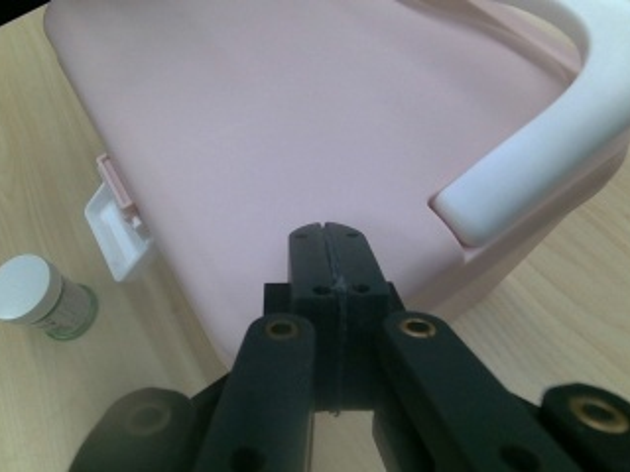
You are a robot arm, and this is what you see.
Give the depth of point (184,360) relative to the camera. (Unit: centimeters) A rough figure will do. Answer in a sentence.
From the viewpoint of this photo, point (184,360) is 26 cm away.
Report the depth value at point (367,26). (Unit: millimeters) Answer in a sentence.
Point (367,26) lies at roughly 176 mm from the camera.
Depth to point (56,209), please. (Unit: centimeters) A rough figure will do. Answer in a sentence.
Point (56,209) has a depth from the camera of 32 cm.
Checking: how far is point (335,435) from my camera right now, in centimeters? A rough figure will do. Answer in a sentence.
Relative to the camera, point (335,435) sits at a depth of 24 cm.
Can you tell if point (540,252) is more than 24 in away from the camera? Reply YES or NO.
NO
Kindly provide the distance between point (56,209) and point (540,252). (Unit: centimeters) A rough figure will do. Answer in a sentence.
Taking depth into account, point (56,209) and point (540,252) are 35 cm apart.
